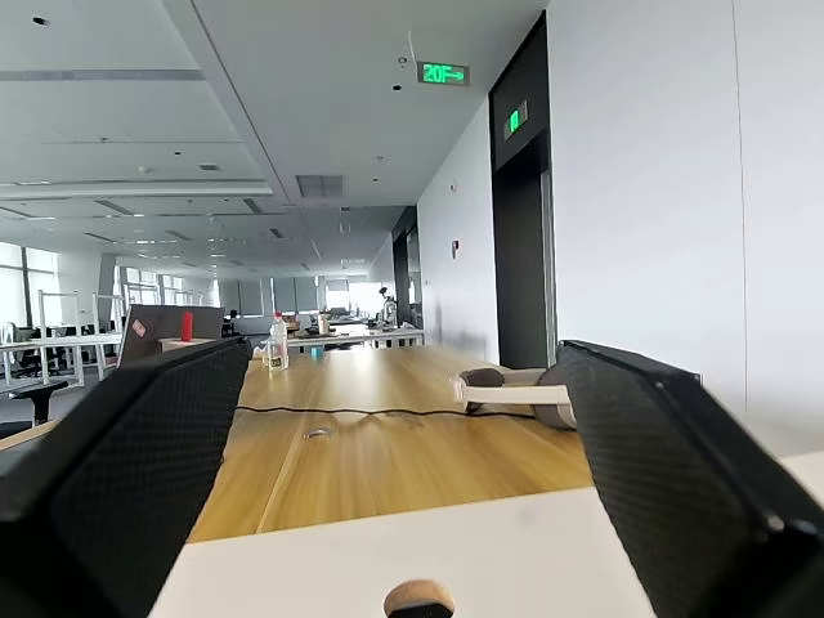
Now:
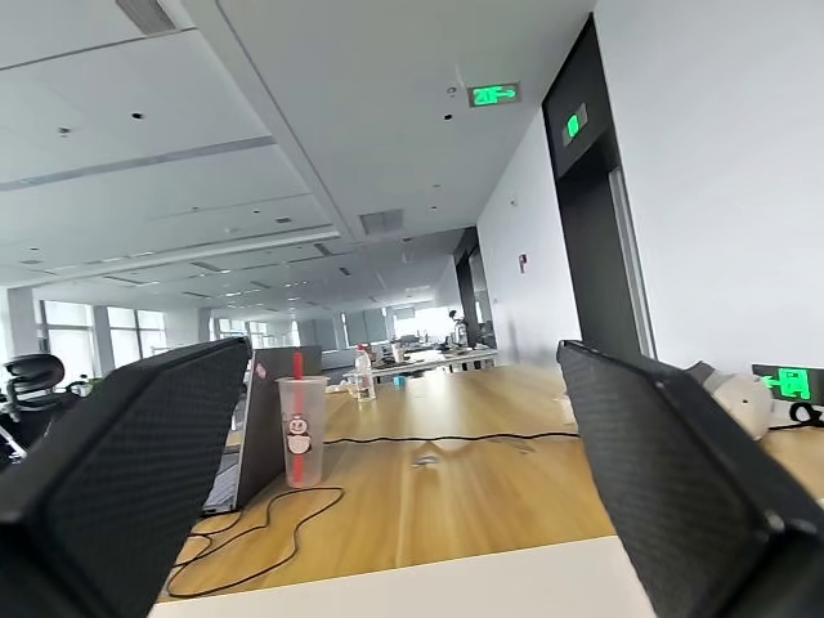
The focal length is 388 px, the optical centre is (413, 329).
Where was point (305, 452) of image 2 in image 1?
hidden
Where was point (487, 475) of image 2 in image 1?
[372, 448]
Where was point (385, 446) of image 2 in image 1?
[283, 415]
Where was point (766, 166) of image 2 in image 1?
[668, 189]
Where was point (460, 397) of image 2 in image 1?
[372, 372]
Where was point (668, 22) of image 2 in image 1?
[609, 36]
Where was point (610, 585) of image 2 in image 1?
[445, 547]
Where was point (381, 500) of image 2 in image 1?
[262, 468]
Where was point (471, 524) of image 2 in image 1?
[343, 493]
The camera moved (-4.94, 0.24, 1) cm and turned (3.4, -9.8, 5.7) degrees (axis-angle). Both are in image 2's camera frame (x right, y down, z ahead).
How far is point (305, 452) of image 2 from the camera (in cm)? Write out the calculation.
Same point in image 1: hidden, so can't triangulate
Depth by eye ≈ 63.4 cm
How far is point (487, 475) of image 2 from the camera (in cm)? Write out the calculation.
Same point in image 1: (372, 448)
Lens distortion: small
Corrected for the turn = (372, 448) rotated by (-3.4, 9.8, -5.7) degrees = (452, 474)
Parallax in x = 452 − 487 = -35 px
Pixels from centre = 452 − 413 = 39 px
Depth = (focal length × move right − pixels from centre × move ahead) / parallax = (388 × (-4.94) − 39 × 1) / (-35) = (-1916.72 − 39) / (-35) = -1955.72 / (-35) = 55.9 cm
